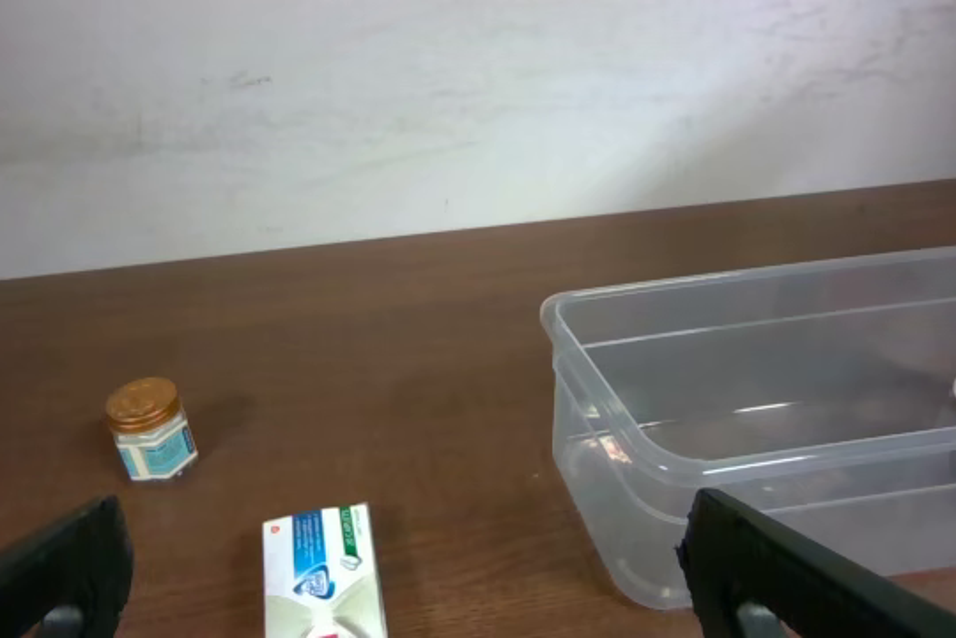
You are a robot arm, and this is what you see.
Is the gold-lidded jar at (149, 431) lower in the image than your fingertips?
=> Nope
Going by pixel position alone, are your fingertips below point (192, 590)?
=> Nope
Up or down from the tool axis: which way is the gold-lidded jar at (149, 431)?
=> down
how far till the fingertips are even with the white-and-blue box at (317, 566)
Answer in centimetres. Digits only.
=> 10.6
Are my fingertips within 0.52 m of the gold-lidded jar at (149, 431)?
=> Yep
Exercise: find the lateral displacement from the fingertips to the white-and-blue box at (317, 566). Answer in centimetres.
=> 4.1 left
